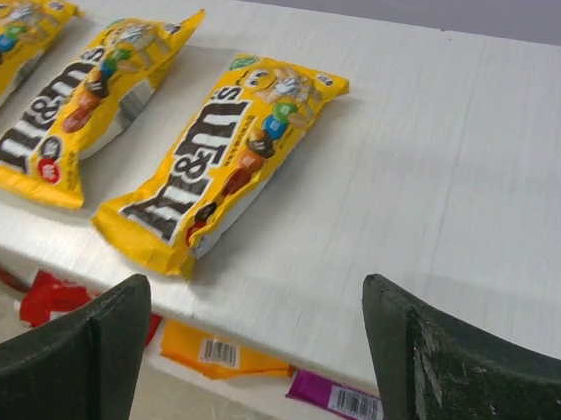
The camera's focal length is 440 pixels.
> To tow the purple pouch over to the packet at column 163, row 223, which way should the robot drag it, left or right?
left
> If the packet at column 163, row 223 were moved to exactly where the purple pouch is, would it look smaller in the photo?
yes
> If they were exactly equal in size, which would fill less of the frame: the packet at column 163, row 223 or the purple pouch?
the purple pouch
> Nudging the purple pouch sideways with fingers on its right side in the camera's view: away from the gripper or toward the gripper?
toward the gripper
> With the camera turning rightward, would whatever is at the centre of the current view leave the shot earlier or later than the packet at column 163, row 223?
later
